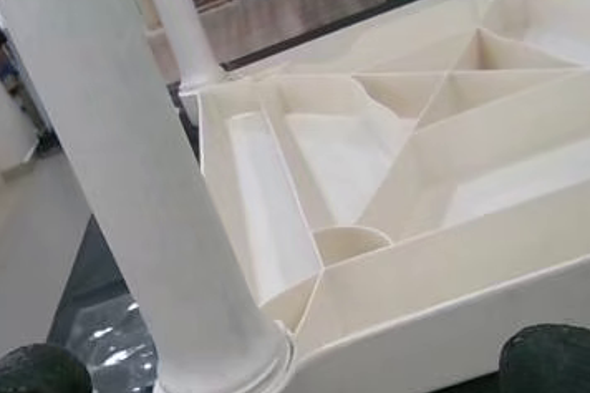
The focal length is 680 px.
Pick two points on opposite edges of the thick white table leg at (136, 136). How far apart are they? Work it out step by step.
Real size ≈ 3.5 cm
Opposite edges: (71, 164), (177, 119)
Apparent size = √((177 - 71)² + (164 - 119)²) = 115 px
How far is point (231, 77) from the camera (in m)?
0.643
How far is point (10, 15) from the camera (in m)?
0.188
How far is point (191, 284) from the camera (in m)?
0.223
